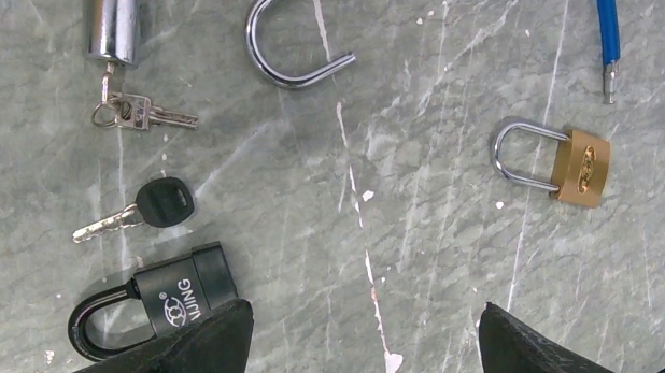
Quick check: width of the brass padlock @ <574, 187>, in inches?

1.8 inches or so.

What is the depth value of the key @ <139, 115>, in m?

Maybe 0.248 metres.

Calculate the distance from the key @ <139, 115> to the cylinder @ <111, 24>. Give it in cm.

Best guess: 4.5 centimetres.

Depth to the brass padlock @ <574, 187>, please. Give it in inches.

Estimated at 14.8 inches.

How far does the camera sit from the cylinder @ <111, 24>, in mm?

Depth: 221 millimetres.

